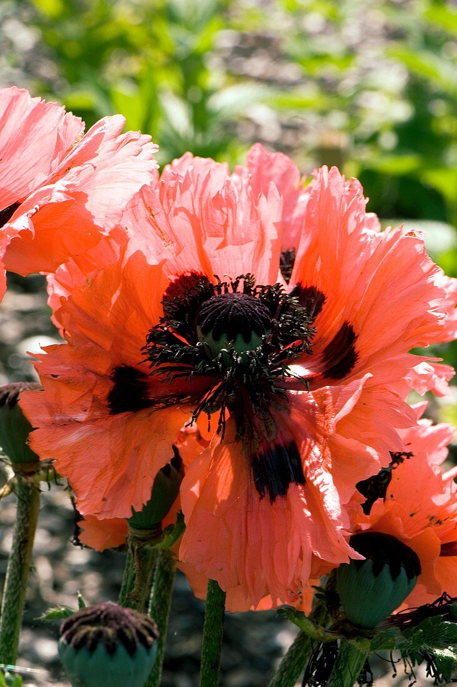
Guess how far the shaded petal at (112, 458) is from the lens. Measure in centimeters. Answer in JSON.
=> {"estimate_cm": 46.8}
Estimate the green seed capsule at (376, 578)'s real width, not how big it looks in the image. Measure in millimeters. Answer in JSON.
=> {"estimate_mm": 23}
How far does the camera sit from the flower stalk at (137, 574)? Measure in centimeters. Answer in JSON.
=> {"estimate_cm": 50.2}
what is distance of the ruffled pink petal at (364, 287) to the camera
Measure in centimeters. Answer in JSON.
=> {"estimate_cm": 47.6}
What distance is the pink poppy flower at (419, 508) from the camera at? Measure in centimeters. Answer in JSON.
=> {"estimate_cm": 48.9}
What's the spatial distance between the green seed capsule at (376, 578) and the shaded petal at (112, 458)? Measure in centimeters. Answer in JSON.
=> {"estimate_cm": 9.1}
